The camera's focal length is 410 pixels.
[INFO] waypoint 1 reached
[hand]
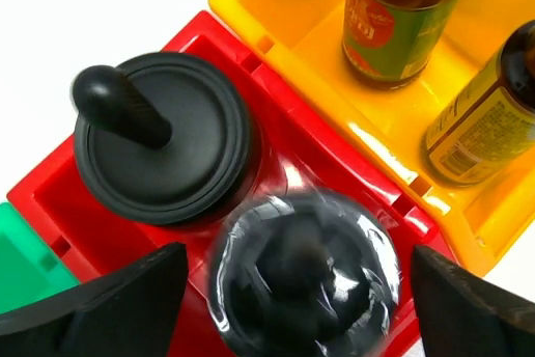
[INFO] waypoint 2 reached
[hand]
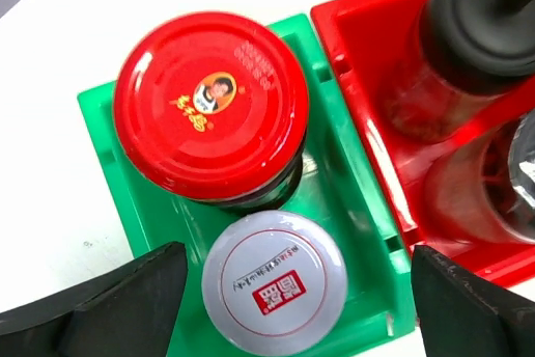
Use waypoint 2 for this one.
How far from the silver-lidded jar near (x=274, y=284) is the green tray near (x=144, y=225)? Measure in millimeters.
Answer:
74 millimetres
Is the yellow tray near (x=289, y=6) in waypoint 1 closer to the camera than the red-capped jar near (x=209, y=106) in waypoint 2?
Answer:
no
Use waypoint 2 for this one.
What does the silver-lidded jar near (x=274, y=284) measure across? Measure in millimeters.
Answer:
59 millimetres
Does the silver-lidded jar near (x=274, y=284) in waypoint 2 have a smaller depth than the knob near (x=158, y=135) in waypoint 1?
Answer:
no
